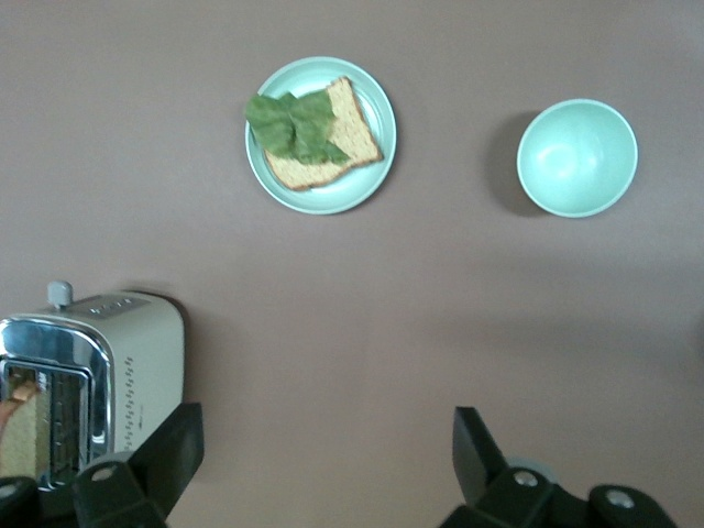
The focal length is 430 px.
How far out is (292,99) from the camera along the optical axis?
0.560m

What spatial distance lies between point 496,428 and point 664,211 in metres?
0.364

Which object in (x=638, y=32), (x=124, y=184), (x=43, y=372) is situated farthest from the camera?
(x=124, y=184)

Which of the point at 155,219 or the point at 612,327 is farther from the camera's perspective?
the point at 155,219

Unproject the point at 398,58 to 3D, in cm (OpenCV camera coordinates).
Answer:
(5.7, -27.6, 55.8)

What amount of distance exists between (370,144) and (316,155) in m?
0.071

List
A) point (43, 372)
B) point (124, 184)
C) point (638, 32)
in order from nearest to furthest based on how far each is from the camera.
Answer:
point (43, 372) → point (638, 32) → point (124, 184)

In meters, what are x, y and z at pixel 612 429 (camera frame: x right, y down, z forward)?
(0.354, 0.222, 0.583)

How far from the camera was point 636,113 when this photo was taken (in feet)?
1.753

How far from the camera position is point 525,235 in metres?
0.566

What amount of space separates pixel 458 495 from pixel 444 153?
1.604 feet

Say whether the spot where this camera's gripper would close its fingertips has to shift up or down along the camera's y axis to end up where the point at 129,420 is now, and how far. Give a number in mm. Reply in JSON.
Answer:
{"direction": "down", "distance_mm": 117}

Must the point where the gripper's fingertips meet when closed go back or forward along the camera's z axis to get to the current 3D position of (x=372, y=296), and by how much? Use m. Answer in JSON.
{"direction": "forward", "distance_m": 0.435}

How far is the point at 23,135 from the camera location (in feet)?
2.060

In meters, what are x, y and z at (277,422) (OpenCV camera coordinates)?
(-0.117, 0.231, 0.638)

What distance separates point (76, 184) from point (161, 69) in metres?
0.212

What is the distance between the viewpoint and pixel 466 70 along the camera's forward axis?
1.808ft

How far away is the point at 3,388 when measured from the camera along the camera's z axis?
46.6cm

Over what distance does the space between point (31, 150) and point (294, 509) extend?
67.2 cm

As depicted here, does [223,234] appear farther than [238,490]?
No

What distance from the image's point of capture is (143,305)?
570 millimetres

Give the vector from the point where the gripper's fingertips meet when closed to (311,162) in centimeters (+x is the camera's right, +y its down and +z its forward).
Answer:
(-4.6, -20.1, 39.1)

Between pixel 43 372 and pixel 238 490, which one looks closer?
pixel 43 372

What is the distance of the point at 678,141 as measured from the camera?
1.747 feet

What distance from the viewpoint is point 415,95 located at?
561mm

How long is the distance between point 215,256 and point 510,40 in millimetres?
494

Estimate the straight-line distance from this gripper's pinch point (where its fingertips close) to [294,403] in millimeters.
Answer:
493
